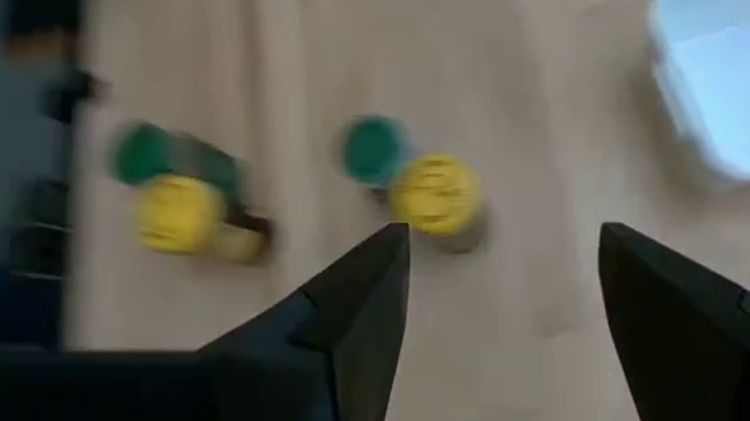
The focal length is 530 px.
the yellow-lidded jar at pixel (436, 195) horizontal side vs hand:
left
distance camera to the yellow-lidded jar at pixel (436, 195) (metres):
0.307
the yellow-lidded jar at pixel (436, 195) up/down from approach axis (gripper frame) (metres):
down: 0.076
